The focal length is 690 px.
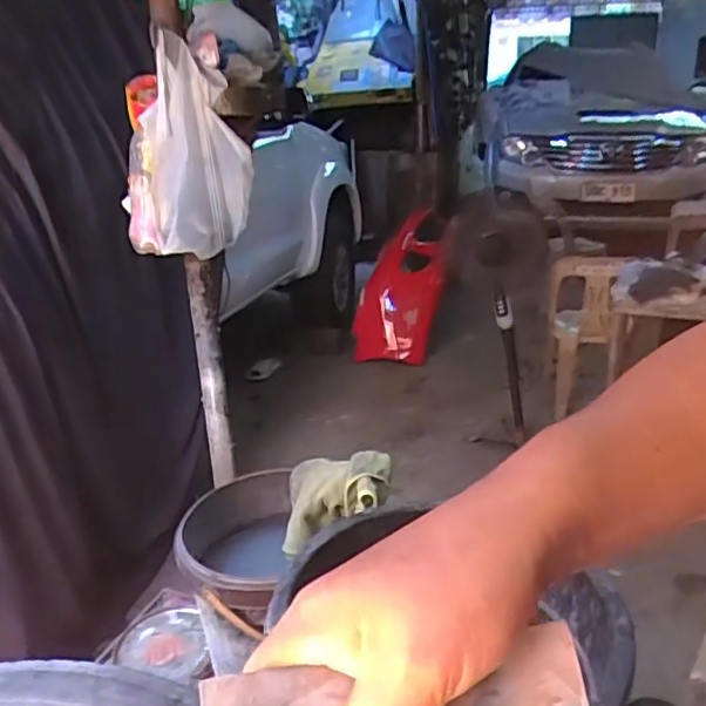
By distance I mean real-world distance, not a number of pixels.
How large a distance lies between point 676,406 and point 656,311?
2.01m

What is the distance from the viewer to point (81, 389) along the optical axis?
1.93 metres

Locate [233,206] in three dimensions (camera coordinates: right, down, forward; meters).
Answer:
(-0.243, -0.298, 1.413)

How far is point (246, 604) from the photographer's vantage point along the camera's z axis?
28.60 inches

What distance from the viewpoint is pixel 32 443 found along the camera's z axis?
5.826ft

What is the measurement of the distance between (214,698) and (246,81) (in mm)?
1319

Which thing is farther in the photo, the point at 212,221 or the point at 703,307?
the point at 703,307

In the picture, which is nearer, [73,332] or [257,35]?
[257,35]

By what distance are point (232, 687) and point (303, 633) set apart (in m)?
0.03

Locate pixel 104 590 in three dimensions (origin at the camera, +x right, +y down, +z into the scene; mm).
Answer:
(-713, 683, 1987)

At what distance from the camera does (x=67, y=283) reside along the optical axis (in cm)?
195.3

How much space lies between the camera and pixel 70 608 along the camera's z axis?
1.88 meters

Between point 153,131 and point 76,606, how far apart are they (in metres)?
1.30

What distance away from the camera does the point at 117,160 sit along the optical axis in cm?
222.6

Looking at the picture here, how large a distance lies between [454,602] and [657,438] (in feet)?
0.44

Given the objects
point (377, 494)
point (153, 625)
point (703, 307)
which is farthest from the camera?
point (703, 307)

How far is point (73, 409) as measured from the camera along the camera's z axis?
1.92 meters

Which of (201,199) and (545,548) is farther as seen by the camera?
(201,199)

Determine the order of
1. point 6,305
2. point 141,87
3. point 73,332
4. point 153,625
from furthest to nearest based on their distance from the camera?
point 73,332 > point 6,305 > point 141,87 > point 153,625

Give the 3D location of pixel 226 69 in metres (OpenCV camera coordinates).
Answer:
(-0.252, -0.566, 1.382)

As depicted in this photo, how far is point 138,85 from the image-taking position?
145.6cm

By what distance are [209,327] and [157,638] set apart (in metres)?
0.82

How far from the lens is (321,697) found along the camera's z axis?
250mm
